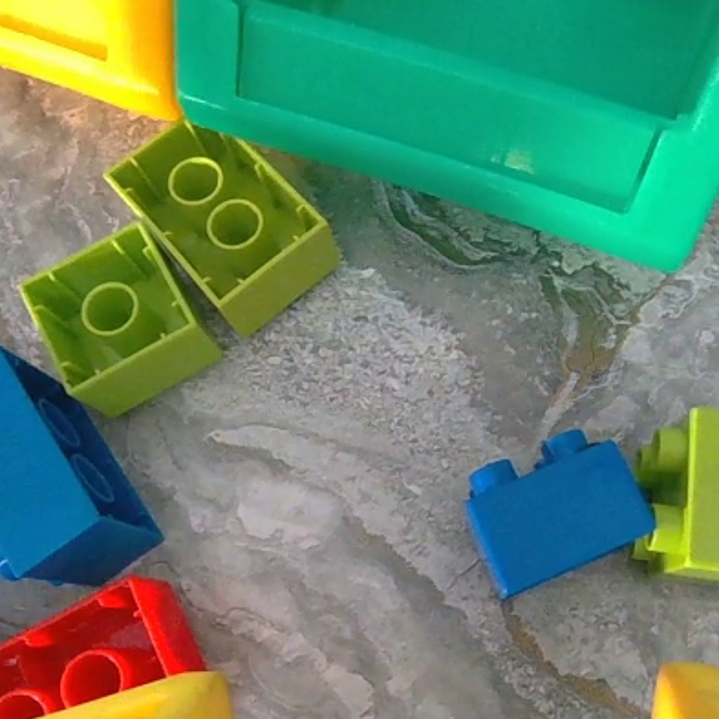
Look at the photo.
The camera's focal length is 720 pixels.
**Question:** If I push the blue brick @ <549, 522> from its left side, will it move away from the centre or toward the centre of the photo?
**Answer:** away from the centre

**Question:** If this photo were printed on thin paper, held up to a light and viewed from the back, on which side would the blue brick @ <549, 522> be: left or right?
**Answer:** left

